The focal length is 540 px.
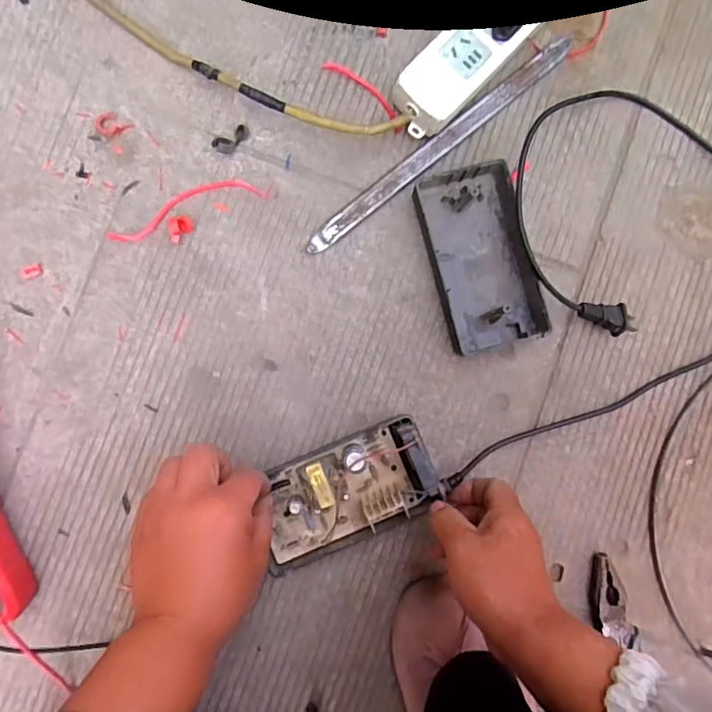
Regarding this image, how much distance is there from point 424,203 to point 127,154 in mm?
255

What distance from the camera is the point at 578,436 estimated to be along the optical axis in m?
0.471

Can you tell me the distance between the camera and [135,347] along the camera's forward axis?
0.453 m

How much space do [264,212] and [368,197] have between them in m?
0.089

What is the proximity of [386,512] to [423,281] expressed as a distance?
0.640 ft

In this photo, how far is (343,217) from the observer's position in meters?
0.459

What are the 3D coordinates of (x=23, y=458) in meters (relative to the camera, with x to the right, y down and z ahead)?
(-0.271, 0.084, 0.442)

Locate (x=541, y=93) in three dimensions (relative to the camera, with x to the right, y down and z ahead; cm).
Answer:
(16.4, -23.3, 48.1)

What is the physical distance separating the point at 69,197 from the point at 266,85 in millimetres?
191

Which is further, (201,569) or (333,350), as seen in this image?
(333,350)

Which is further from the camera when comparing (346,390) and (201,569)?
(346,390)

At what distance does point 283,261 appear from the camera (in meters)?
0.461

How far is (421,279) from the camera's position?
18.49 inches

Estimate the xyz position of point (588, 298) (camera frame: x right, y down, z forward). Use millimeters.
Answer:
(205, -50, 477)

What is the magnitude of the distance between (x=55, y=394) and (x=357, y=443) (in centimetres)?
25.1

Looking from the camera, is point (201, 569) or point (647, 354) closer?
point (201, 569)

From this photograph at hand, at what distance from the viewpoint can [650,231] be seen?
483 millimetres

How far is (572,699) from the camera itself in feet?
0.925

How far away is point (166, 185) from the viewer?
1.509ft

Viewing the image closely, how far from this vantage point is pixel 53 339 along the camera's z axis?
17.67 inches

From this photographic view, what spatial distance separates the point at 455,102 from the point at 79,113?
1.032ft
